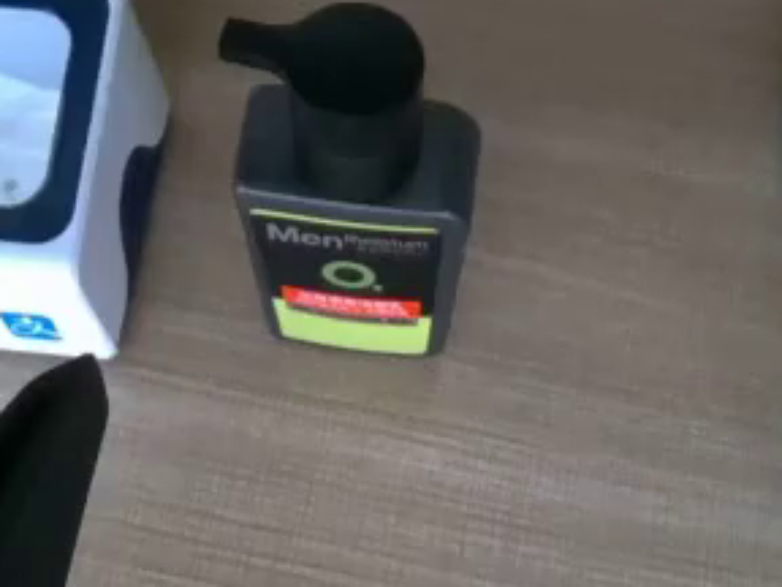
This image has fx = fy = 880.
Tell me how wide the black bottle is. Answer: 0.064 metres.
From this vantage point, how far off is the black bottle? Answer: 0.207 metres.
